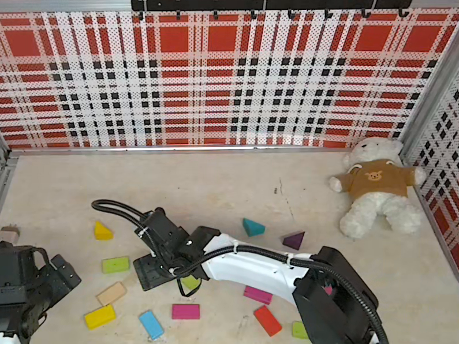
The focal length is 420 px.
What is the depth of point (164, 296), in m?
0.95
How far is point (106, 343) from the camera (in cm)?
88.8
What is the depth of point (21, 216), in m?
1.10
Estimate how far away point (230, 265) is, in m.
0.63
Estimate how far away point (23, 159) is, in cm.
123.6
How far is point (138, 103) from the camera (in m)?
1.17
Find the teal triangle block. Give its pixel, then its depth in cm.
(253, 228), 104.7 cm
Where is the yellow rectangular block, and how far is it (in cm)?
(100, 316), 91.4 cm
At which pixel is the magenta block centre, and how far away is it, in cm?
(178, 311), 91.9 cm
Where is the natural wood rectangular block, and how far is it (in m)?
(112, 294), 0.947 m
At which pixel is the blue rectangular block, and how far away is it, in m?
(153, 326), 0.903 m
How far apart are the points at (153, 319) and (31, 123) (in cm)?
67.1
